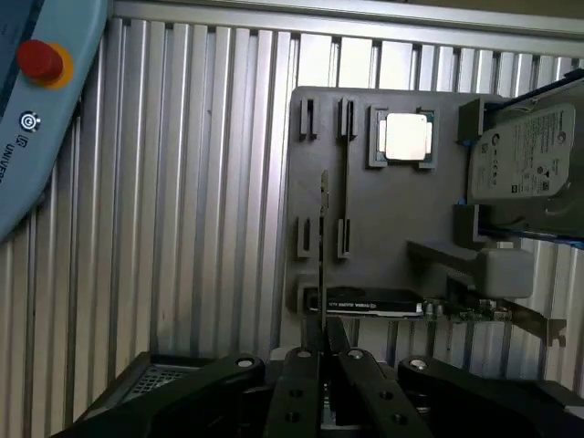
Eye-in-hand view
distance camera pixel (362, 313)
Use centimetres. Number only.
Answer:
27.8
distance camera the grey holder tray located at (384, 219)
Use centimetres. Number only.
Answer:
34.7
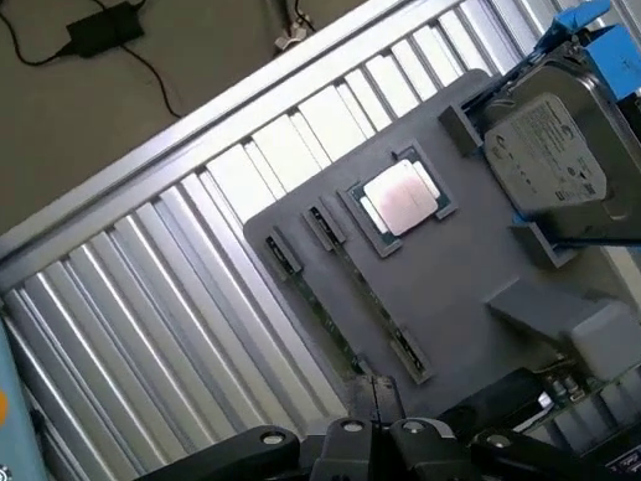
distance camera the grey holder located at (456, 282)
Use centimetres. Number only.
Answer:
34.6
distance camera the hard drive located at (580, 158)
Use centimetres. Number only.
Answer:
23.3
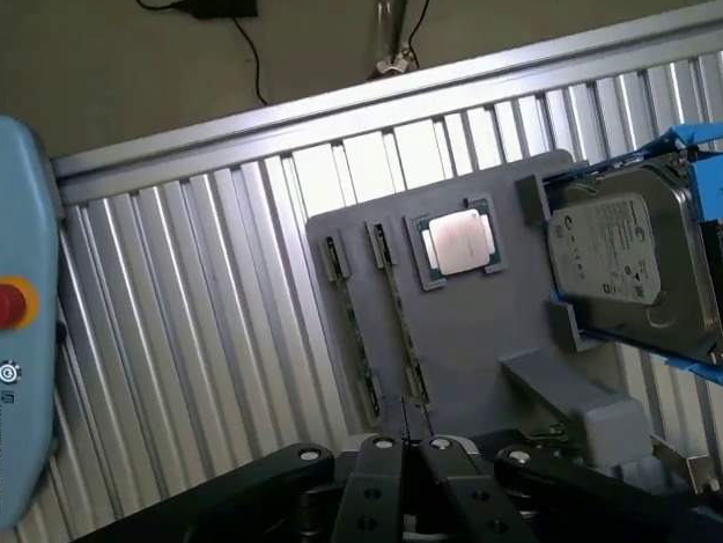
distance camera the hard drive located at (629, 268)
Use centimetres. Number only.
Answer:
24.5
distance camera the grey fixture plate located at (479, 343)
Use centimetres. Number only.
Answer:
34.6
